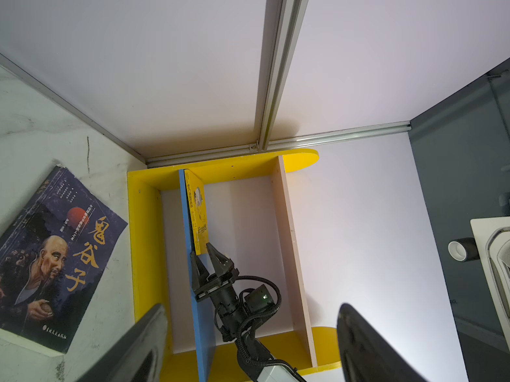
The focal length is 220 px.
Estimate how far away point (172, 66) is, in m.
0.377
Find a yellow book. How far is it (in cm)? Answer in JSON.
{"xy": [194, 183], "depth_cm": 62.6}
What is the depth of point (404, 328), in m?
0.733
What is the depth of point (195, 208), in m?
0.595
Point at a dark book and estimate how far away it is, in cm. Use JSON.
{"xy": [29, 290], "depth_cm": 26.5}
